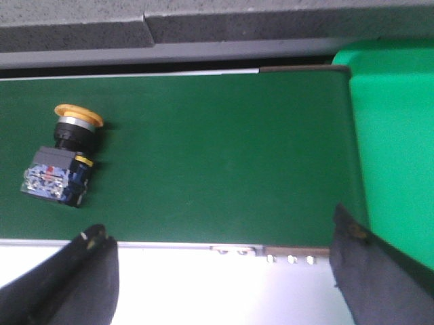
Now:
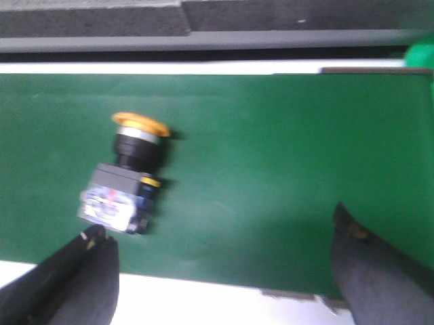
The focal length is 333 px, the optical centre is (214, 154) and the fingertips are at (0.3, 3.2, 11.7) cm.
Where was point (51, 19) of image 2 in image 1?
[34, 34]
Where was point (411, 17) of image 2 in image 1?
[331, 27]
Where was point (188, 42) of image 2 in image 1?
[153, 54]
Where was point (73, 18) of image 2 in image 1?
[53, 33]
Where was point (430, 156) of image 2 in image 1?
[346, 133]
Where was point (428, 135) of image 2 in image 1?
[345, 117]
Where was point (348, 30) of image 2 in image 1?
[283, 40]
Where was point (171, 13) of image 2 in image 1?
[137, 27]
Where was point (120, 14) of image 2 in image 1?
[93, 29]
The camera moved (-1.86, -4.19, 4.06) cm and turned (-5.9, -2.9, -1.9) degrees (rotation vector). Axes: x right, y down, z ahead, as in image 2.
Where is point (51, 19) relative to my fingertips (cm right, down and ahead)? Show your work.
In image 1: (34, 34)
Lens distortion: small
With the camera's turn undone = (34, 34) rotated by (5.9, 2.9, 1.9) degrees = (53, -8)
Shift in y = -8 - 19 = -27 px
Pixels from centre = -8 - 154 = -162 px
Depth = (focal length * move down - pixels from centre * move ahead) / shift = (333 * (-4.19) - (-162) * 4.06) / (-27) = (-1395.27 - (-657.72)) / (-27) = -737.55 / (-27) = 27.3 cm
Right of the camera ≈ -13.2 cm
Down from the camera ≈ -11.0 cm
From the fingertips = (right, down, depth) - fingertips = (-13.2, -11.0, 27.3) - (0.3, 3.2, 11.7) = (-13.5, -14.2, 15.6) cm
If I closed now, would that point be between the fingertips? no
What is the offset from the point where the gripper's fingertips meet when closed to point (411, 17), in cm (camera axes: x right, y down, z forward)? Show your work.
In image 1: (331, 27)
Lens distortion: small
With the camera's turn undone = (331, 27) rotated by (5.9, 2.9, 1.9) degrees = (361, -13)
Shift in x = 361 - 411 = -50 px
Pixels from centre = 361 - 214 = 147 px
Depth = (focal length * move right - pixels from centre * move ahead) / shift = (333 * (-1.86) - 147 * 4.06) / (-50) = (-619.38 - 596.82) / (-50) = -1216.2 / (-50) = 24.3 cm
Right of the camera ≈ 14.1 cm
Down from the camera ≈ -10.0 cm
From the fingertips = (right, down, depth) - fingertips = (14.1, -10.0, 24.3) - (0.3, 3.2, 11.7) = (13.8, -13.2, 12.6) cm
If I closed now, would that point be between the fingertips? no
